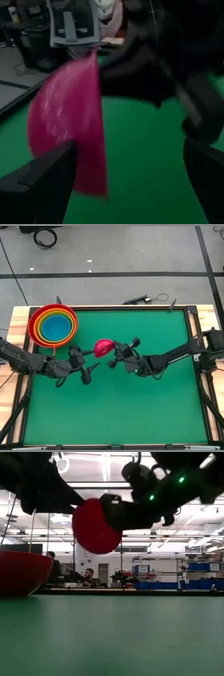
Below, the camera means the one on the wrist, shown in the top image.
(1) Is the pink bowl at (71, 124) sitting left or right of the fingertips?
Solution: left
